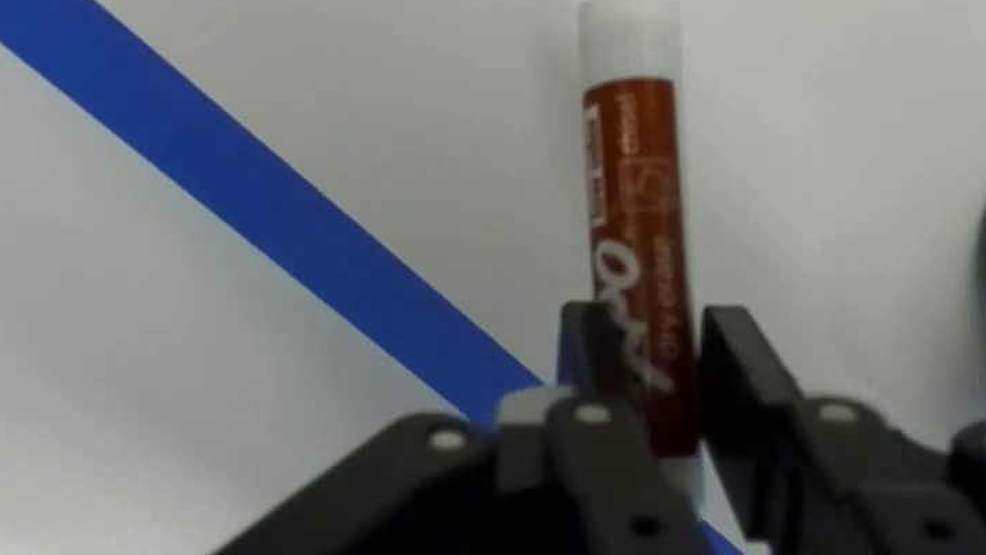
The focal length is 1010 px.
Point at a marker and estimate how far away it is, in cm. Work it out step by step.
Pixel: (628, 25)
Endpoints: (591, 252), (684, 248)
Apparent size = sqrt((684 - 591)^2 + (252 - 248)^2) = 93 px
True size: about 1.6 cm
Depth = focal length * true size / apparent size = 1010 * 1.6 / 93 = 17.4 cm
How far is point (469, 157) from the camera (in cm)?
24.7
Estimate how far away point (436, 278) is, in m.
0.264
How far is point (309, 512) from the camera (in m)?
0.106
